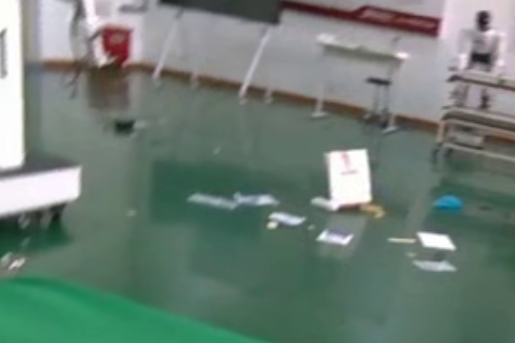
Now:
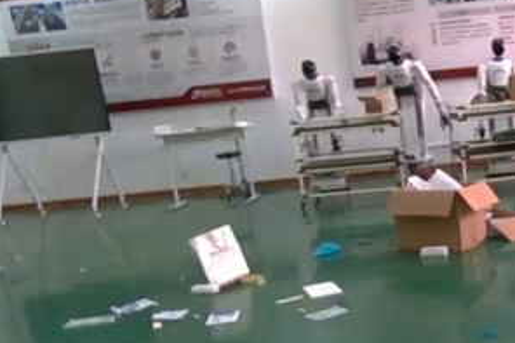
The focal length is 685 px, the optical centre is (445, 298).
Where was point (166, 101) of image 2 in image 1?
[336, 12]
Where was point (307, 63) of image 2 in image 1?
[483, 14]
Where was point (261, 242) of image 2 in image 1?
[383, 175]
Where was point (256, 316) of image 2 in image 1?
[362, 245]
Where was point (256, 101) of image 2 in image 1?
[421, 37]
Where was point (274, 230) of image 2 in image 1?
[401, 167]
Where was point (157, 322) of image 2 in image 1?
[273, 222]
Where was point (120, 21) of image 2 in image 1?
out of view
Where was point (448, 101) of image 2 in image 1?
out of view
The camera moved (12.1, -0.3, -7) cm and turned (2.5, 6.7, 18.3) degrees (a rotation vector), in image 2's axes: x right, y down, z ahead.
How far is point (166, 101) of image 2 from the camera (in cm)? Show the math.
Same point in image 1: (336, 12)
Lens distortion: small
Without the rotation = (336, 12) rotated by (-2.5, -6.7, -18.3) degrees = (174, 99)
Parallax in x = 174 - 166 = 8 px, too small to triangulate
Estimated depth: about 705.8 cm
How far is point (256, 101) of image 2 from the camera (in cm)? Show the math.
Same point in image 1: (421, 37)
Lens distortion: small
Without the rotation = (421, 37) rotated by (-2.5, -6.7, -18.3) degrees = (266, 99)
Parallax in x = 266 - 256 = 10 px
Pixels from centre = 266 - 445 = -179 px
Depth = (focal length * move right - pixels from centre * move ahead) / parallax = (685 * 12.1 - (-179) * (-7)) / 10 = (8288.5 - 1253) / 10 = 7035.5 / 10 = 703.5 cm
